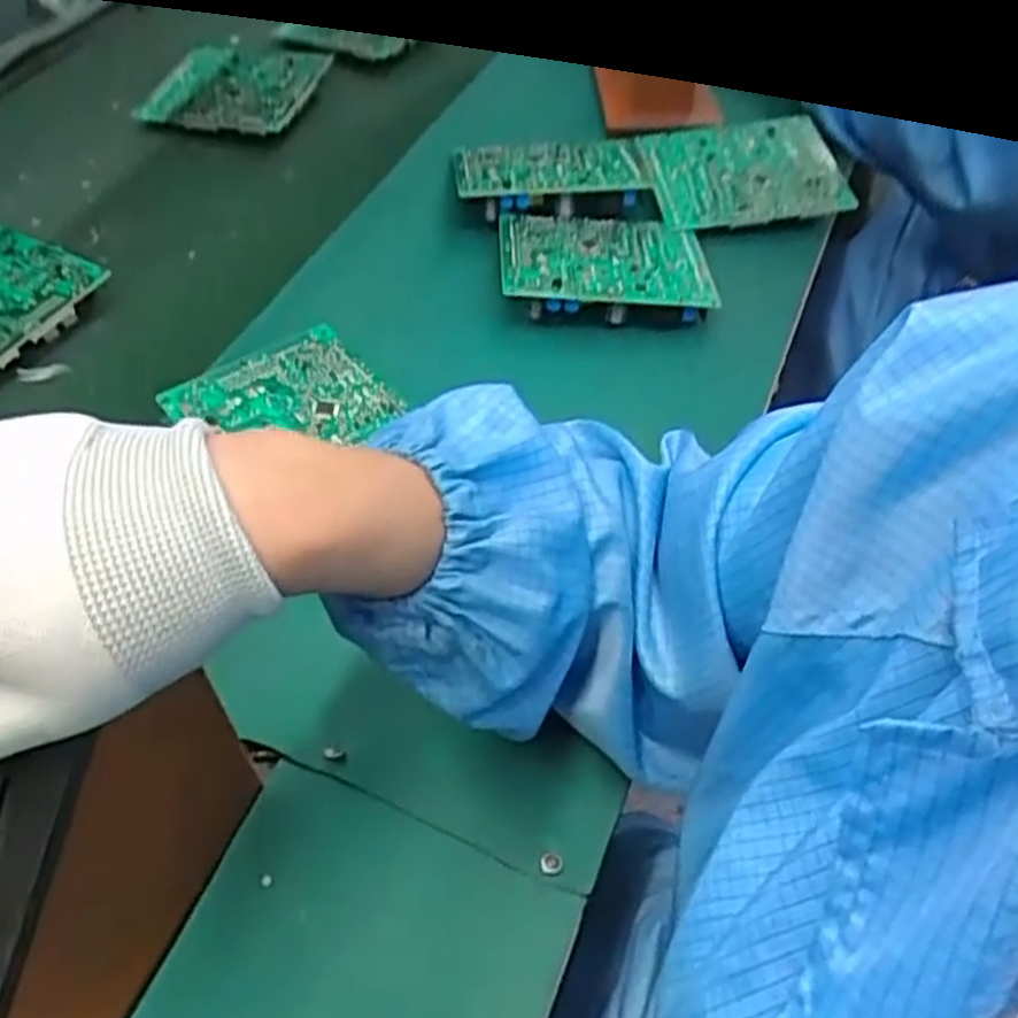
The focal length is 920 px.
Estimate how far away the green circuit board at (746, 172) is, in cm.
66.1
